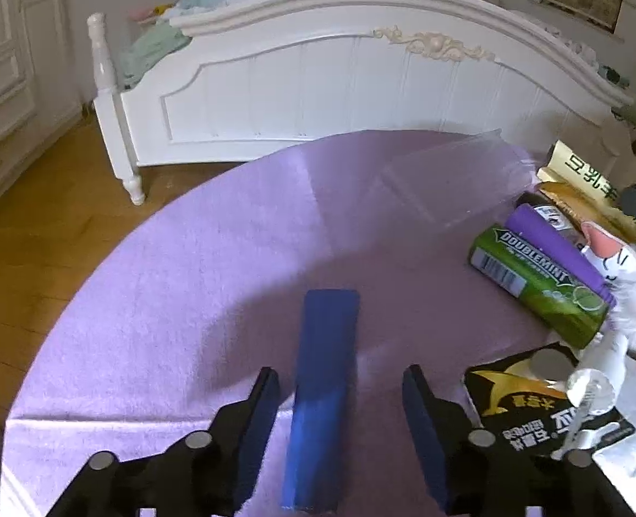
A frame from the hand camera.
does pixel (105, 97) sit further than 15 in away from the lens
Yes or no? Yes.
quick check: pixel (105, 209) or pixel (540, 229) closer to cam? pixel (540, 229)
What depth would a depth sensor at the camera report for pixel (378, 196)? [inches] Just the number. 8.1
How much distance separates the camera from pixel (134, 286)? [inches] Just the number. 5.8
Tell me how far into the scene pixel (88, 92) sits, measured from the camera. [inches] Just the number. 74.1
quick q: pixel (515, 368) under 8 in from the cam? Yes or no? Yes.
